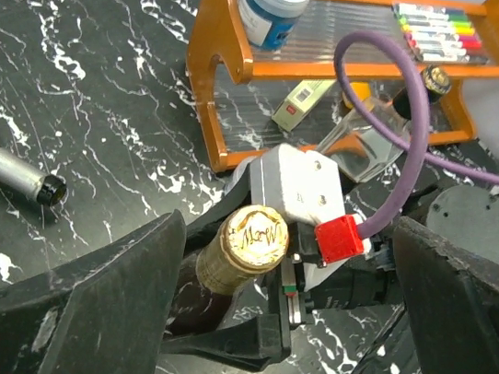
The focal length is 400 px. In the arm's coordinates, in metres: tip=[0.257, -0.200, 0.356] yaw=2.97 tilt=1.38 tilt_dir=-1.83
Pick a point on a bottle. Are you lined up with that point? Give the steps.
Bottle: pixel (246, 251)
Where the gripper would land, going straight down: (158, 324)
Error right in the image ≈ -0.005 m, ignoring height (the point only appears right of the landing spot because of the viewpoint)
Error up in the image ≈ -0.003 m
Image right, in the arm's axes = (cos(yaw), sin(yaw)) = (cos(2.97), sin(2.97)) = (-0.985, 0.171)
Image up, in the arm's axes = (-sin(yaw), cos(yaw)) = (-0.171, -0.985)
Move = error right × image right + error up × image up = -0.005 × (-0.985, 0.171) + (-0.003) × (-0.171, -0.985) = (0.005, 0.002) m
New position = tip + move = (0.257, -0.200) + (0.005, 0.002) = (0.262, -0.198) m
Length of the move = √(0.005² + 0.002²) = 0.005 m
Lined up (within 0.02 m)? 0.005 < 0.02, so yes
